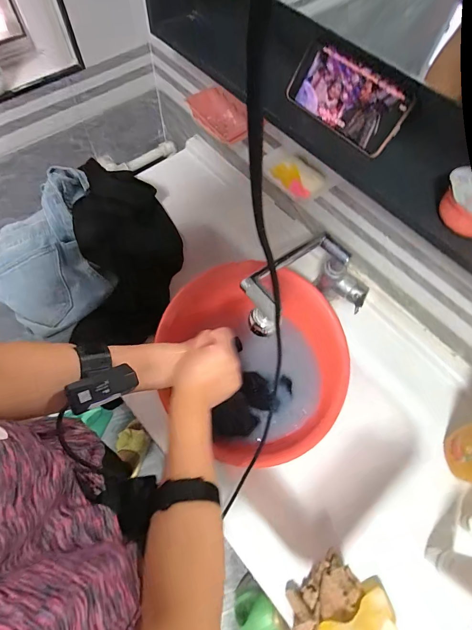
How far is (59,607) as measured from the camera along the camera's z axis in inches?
8.08

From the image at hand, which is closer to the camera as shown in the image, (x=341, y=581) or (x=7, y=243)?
(x=341, y=581)

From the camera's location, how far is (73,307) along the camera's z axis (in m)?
0.61

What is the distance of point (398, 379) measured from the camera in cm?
61.6

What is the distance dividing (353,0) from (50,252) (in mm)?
1469

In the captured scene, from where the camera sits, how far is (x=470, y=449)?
487 mm

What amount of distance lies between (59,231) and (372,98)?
0.55 meters

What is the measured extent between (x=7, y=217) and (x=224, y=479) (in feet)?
2.54

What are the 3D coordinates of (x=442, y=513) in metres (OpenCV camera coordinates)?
(0.332, 0.319, 0.529)

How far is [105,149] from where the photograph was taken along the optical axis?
0.88 metres

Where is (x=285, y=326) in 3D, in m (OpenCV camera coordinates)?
(0.100, 0.023, 0.666)

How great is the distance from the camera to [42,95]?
27.71 inches

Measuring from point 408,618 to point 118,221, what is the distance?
82.2 cm

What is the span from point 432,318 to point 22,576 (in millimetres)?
645

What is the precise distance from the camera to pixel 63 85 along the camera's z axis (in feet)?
2.38

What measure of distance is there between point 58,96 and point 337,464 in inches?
37.59

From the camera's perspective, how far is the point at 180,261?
27.85 inches

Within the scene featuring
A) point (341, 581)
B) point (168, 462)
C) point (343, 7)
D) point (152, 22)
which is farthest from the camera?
point (343, 7)

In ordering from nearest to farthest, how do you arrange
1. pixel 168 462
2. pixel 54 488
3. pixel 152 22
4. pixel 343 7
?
pixel 54 488
pixel 168 462
pixel 152 22
pixel 343 7

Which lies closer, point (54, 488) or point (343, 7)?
point (54, 488)

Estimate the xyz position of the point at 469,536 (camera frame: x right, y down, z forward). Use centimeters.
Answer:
(33.9, 32.1, 47.7)

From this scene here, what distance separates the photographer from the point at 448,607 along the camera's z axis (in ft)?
1.56

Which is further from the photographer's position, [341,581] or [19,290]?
[19,290]
